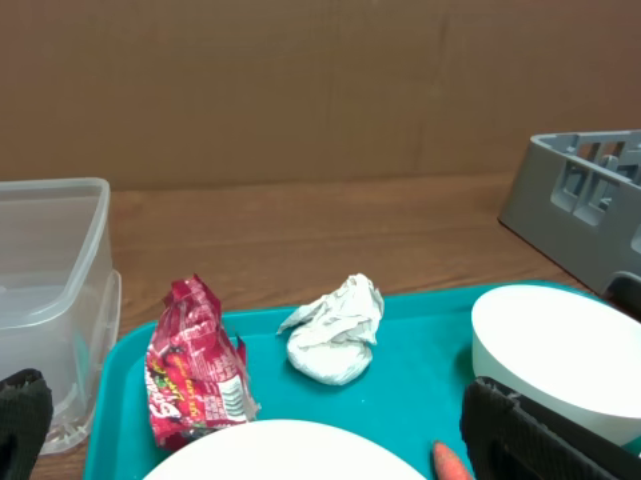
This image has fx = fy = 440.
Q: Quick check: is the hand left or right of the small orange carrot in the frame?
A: left
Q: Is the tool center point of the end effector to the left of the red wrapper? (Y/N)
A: N
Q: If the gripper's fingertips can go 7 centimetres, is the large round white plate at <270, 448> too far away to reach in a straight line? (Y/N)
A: Y
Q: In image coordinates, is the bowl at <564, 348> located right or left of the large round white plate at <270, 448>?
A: right
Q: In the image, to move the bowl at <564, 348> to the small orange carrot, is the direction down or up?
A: down
